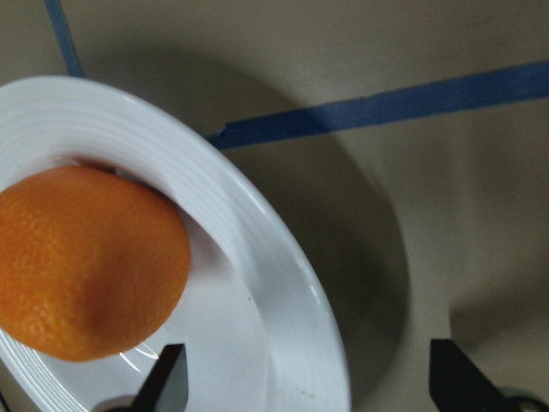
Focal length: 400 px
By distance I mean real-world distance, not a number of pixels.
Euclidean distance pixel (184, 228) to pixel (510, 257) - 12cm
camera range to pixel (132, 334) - 14cm
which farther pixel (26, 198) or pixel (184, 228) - pixel (184, 228)
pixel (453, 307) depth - 14cm
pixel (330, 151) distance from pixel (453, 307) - 7cm
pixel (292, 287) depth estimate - 13cm
